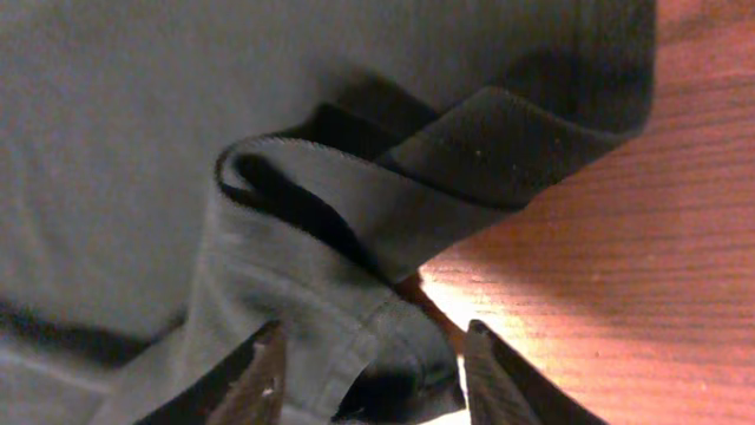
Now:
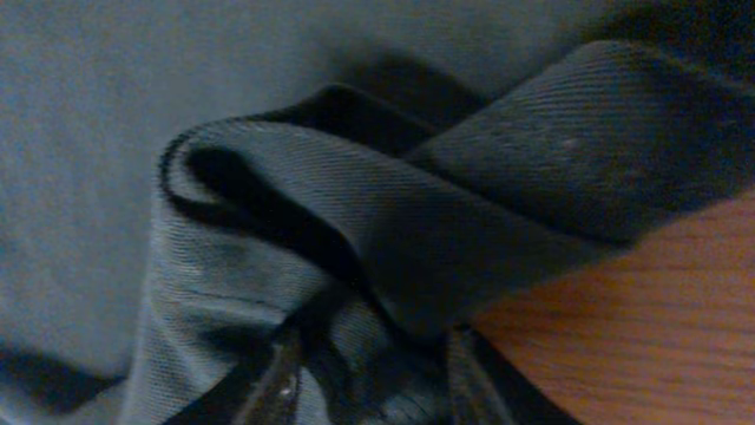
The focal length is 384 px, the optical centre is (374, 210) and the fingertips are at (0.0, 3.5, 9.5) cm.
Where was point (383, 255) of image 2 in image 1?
[365, 226]
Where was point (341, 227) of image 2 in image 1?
[336, 207]
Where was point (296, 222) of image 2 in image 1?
[306, 205]
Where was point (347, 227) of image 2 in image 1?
[340, 207]
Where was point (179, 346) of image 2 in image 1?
[223, 302]
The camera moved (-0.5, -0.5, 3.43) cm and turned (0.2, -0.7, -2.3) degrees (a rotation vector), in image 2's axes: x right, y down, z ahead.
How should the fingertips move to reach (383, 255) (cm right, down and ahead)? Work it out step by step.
Same point in image 1: (365, 226)
Lens distortion: small
With the camera's turn undone = (365, 226) rotated by (-0.2, 0.7, 2.3) degrees = (369, 227)
Disparity in y = 227 − 255 = -28 px
Pixels from centre = 227 − 210 = 17 px
Depth = (focal length × move down − pixels from centre × move ahead) ÷ disparity = (384 × (-0.5) − 17 × 3.43) ÷ (-28) = (-192 − 58.31) ÷ (-28) = -250.31 ÷ (-28) = 8.9 cm
Right of the camera = (x − centre x) × depth ÷ focal length = (383 − 374) × 8.9 ÷ 384 = 0.2 cm
Down from the camera = (y − centre y) × depth ÷ focal length = (255 − 210) × 8.9 ÷ 384 = 1.0 cm
Offset = (right, down, depth) − fingertips = (0.2, 1.0, 8.9) − (0.0, 3.5, 9.5) = (0.2, -2.5, -0.6) cm
Between the fingers? no
